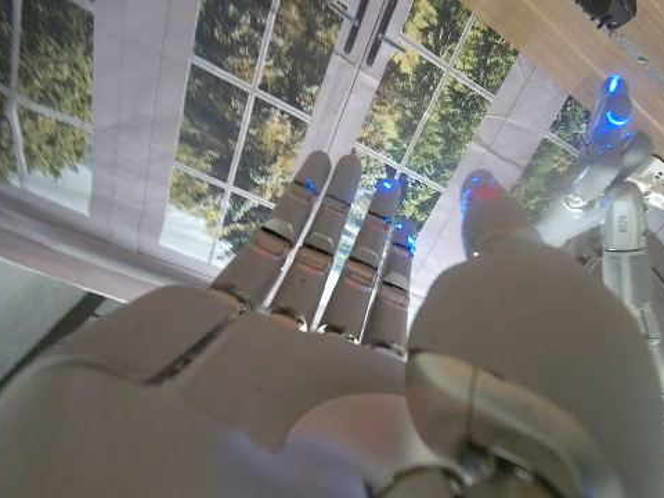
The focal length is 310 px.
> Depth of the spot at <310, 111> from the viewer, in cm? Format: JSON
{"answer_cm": 63.5}
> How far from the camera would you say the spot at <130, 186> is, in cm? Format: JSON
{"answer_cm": 72.1}
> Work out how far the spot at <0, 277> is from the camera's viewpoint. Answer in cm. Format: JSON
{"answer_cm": 100.1}
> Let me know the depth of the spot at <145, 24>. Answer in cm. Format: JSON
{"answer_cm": 58.5}
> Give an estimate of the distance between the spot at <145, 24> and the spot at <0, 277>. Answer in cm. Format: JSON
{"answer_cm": 86.7}
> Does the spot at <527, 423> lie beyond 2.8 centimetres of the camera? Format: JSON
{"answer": true}
